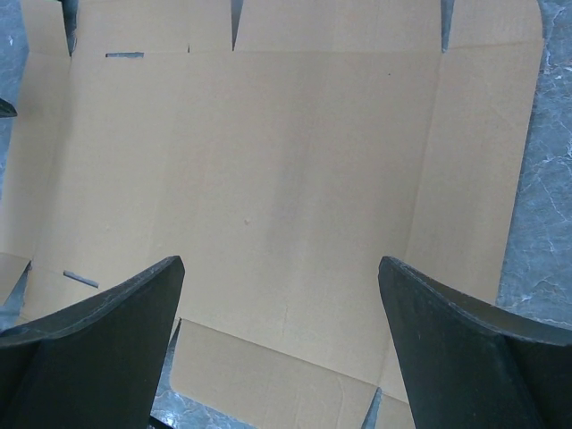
Measured from the camera, the farther of the surface at <450, 180> and the surface at <256, 54> is the surface at <256, 54>.
The segment joining the surface at <261, 408> and the surface at <256, 54> has a length of 12.2 inches.
The surface at <518, 62> sits 9.3 inches from the camera.
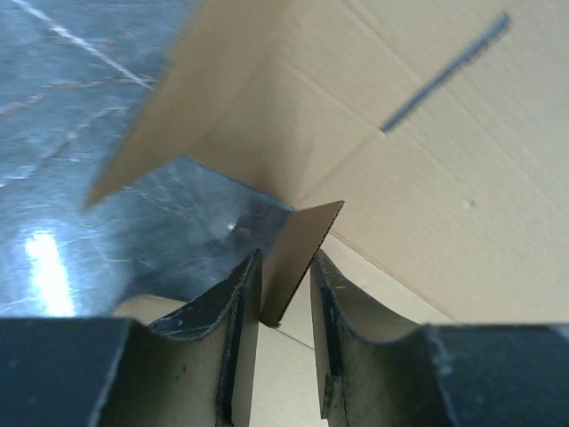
Measured from the camera, the farther of the surface at <282, 287> and the surface at <188, 205> is the surface at <188, 205>.
The segment joining the surface at <86, 40> and the surface at <268, 230> has a length of 4.6 inches.
The surface at <74, 72> sits 5.7 inches from the camera.
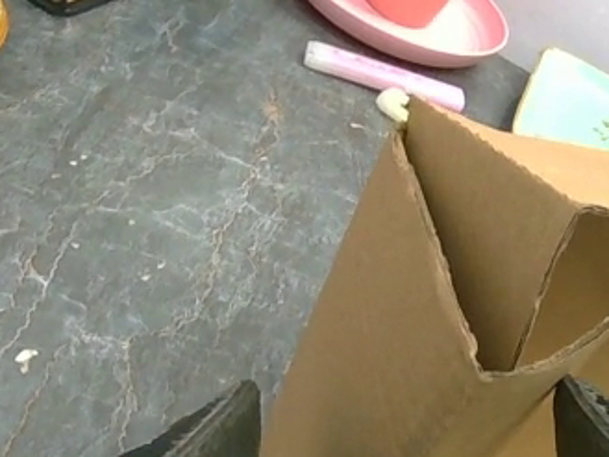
Measured from the camera, the farther of the surface at <363, 374> and the surface at <167, 271> is the surface at <167, 271>.
The segment joining the surface at <476, 23> and the surface at <363, 374> has a length of 21.6 inches.
The surface at <158, 237> sits 14.0 inches from the camera.
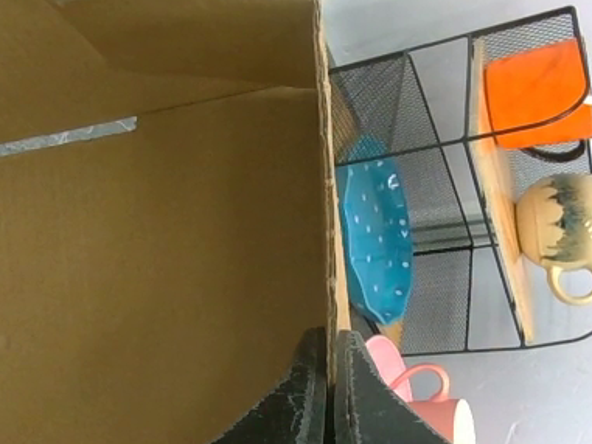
Measured from the camera, the farther of the surface at <52, 8> and the surface at <452, 426> is the surface at <452, 426>.
The segment joining the surface at <89, 270> and the surface at <143, 121> has a length of 2.0 inches.
The surface at <510, 201> sits 23.8 inches from the camera.
